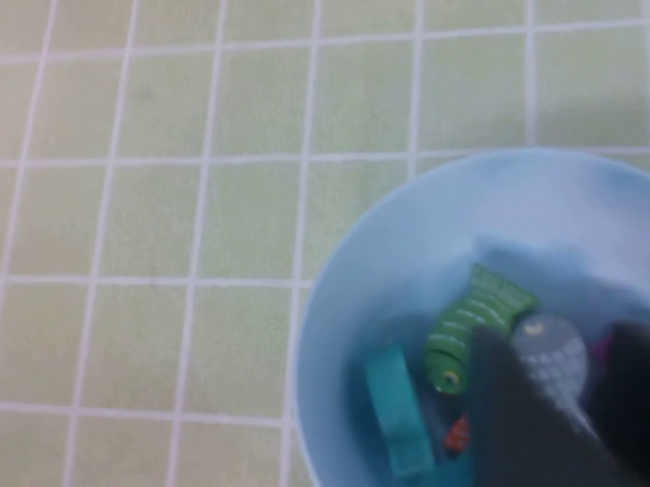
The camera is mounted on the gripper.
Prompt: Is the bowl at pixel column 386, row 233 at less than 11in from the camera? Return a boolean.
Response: true

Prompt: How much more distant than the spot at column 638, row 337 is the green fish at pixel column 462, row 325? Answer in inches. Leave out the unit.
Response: 3

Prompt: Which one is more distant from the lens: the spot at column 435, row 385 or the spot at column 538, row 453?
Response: spot at column 435, row 385

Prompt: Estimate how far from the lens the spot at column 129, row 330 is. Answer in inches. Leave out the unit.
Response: 9

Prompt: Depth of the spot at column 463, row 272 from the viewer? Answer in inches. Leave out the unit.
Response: 8

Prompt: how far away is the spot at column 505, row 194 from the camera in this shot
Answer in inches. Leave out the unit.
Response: 8

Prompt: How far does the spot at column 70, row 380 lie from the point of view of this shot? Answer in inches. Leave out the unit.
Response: 9

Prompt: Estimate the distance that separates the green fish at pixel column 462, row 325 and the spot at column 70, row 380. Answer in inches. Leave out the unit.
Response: 6

